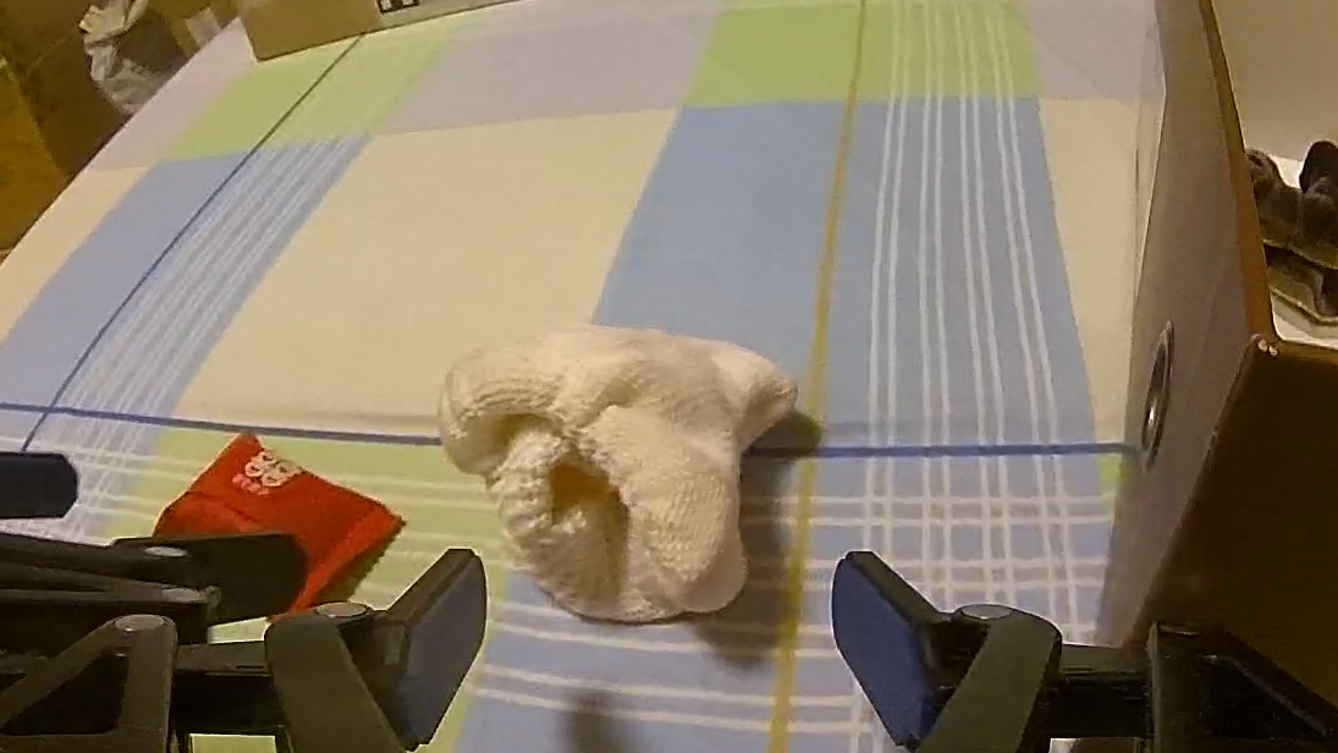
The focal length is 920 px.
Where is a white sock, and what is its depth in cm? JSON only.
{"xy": [618, 484], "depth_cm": 17.6}
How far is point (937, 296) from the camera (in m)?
0.266
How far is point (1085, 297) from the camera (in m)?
0.253
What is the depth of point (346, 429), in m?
0.272
